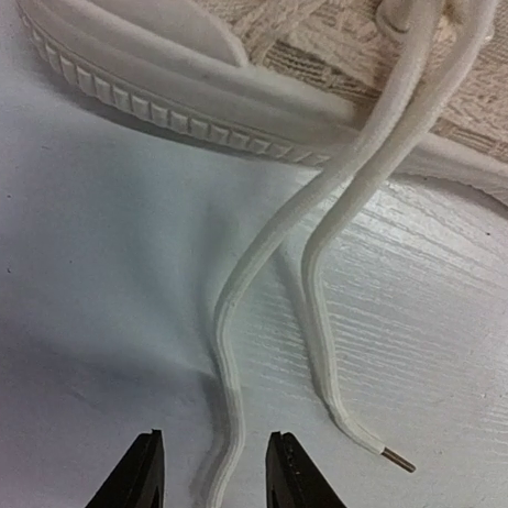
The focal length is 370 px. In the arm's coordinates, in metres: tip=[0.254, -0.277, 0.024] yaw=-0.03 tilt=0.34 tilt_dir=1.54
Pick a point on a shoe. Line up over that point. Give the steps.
Shoe: pixel (457, 90)
Going straight down, the gripper lands at: (221, 404)
Offset right in the picture ~ 0.043 m
Offset up in the picture ~ 0.085 m
Picture right, in the arm's axes = (cos(yaw), sin(yaw)) = (cos(-0.03), sin(-0.03)) = (1.000, -0.030)
Picture up, in the arm's axes = (-sin(yaw), cos(yaw)) = (0.030, 1.000)
Move = offset right * picture right + offset up * picture up = 0.043 * (1.000, -0.030) + 0.085 * (0.030, 1.000) = (0.046, 0.084) m
New position = tip + move = (0.254, -0.277) + (0.046, 0.084) = (0.300, -0.193) m
Distance to move = sqrt(0.046**2 + 0.084**2) = 0.096 m
Already lined up (within 0.02 m)? 0.096 >= 0.02, so no
